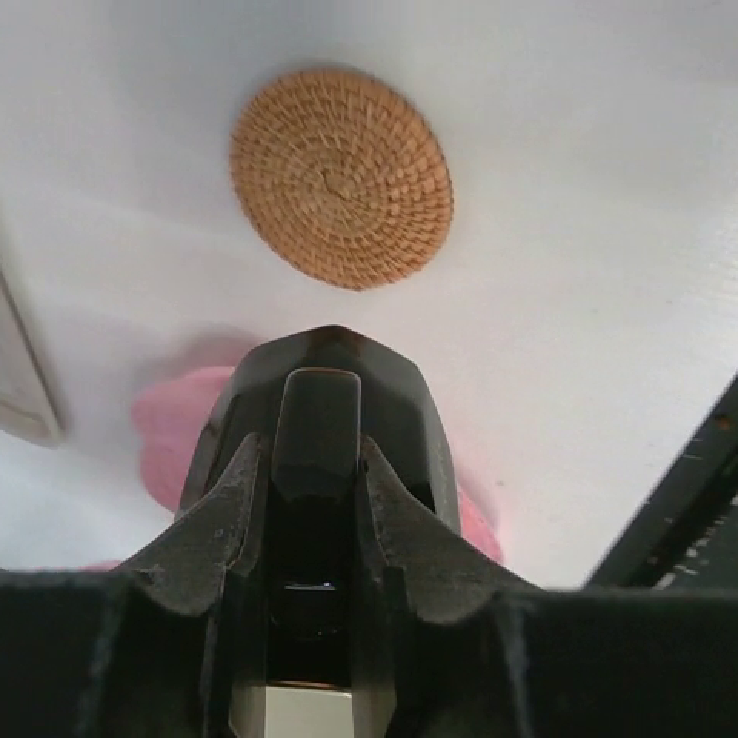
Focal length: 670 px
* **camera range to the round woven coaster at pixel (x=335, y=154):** 10.4 inches.
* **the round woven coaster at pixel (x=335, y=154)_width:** 3.8 inches.
